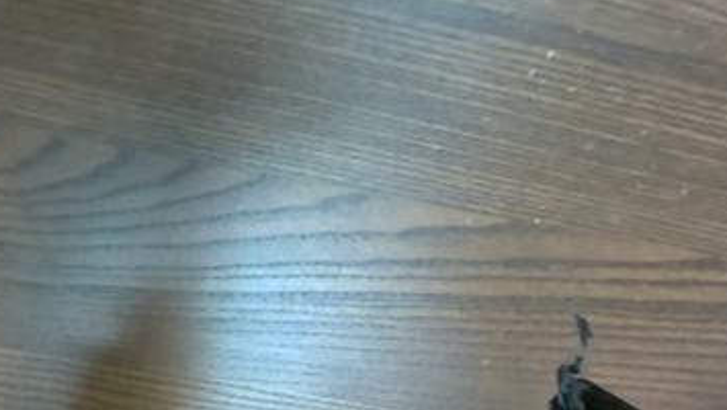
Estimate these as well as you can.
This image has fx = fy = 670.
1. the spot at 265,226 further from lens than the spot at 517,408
No.
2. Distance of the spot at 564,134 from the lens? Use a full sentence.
The z-distance from the camera to the spot at 564,134 is 31.4 cm.
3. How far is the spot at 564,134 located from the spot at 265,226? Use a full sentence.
A string stretched from the spot at 564,134 to the spot at 265,226 would measure 14.3 cm.
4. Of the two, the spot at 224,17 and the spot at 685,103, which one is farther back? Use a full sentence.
Comparing how far the spot at 224,17 and the spot at 685,103 are from the camera, the farther is the spot at 685,103.
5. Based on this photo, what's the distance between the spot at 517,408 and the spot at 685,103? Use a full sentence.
A string stretched from the spot at 517,408 to the spot at 685,103 would measure 17.9 cm.
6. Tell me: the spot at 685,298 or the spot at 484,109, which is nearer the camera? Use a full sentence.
Looking at the spot at 685,298 and the spot at 484,109, the camera sits closer to the spot at 484,109.
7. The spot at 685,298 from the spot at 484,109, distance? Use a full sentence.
Between the spot at 685,298 and the spot at 484,109, the distance is 15.1 cm.
